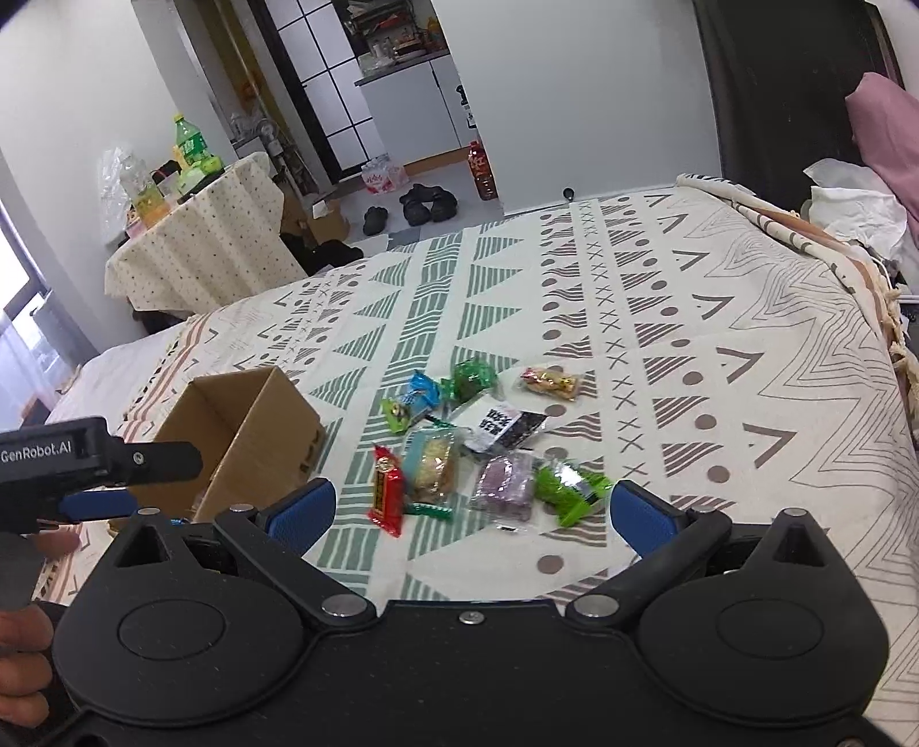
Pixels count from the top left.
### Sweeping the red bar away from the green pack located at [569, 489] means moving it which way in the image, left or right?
left

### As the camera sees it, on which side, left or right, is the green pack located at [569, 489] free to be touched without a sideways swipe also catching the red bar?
right

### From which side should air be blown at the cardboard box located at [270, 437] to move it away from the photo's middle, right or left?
right

